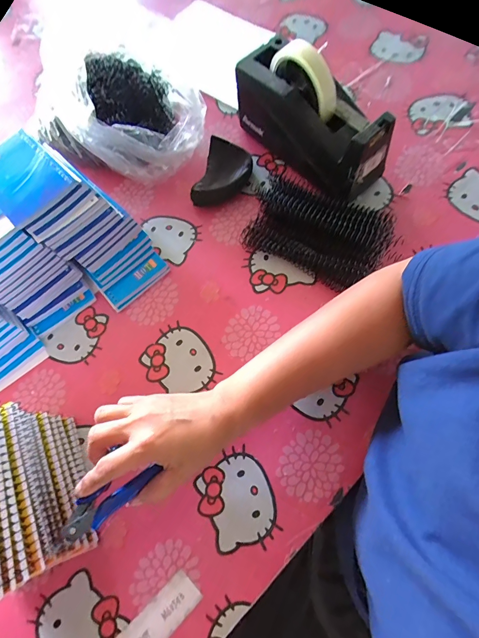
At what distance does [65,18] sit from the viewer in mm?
653

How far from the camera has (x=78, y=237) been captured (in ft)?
1.263

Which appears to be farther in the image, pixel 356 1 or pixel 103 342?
pixel 356 1

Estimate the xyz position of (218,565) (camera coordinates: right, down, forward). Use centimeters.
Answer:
(-2.0, 23.3, 32.1)

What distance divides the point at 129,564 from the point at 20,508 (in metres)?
0.128

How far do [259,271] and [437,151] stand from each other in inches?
11.65

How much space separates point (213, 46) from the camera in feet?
1.883

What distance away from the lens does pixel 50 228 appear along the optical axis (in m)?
0.370

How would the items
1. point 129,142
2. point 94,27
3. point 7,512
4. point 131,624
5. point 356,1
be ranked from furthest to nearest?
point 94,27, point 356,1, point 129,142, point 131,624, point 7,512

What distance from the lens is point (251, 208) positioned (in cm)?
44.9

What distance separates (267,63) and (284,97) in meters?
0.054

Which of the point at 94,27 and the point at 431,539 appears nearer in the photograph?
the point at 431,539

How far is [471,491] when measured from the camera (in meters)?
0.183

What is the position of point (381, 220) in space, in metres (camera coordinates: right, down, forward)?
(0.169, -0.117, 0.404)

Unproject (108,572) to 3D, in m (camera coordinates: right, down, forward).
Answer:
(-0.126, 0.243, 0.326)

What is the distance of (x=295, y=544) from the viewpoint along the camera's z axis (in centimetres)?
32.2

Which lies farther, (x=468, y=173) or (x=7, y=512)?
(x=468, y=173)

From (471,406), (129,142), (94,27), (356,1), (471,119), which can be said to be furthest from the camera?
(94,27)

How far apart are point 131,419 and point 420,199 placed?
0.427 metres

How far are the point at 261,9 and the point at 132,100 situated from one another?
1.132 feet

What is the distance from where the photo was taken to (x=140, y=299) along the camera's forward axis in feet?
1.374

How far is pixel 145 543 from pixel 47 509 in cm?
10.0

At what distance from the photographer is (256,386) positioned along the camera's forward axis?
0.301 m
